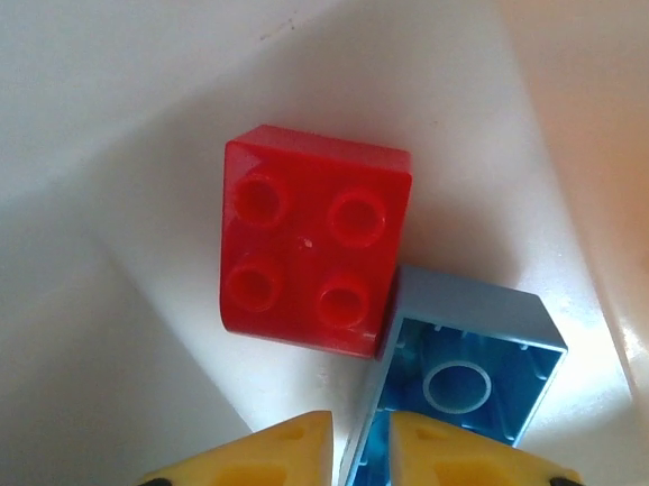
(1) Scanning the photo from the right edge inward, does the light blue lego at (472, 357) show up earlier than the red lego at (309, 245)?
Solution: yes
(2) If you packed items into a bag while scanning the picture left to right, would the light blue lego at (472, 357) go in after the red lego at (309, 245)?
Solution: yes
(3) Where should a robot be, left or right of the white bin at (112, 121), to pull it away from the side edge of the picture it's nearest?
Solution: right
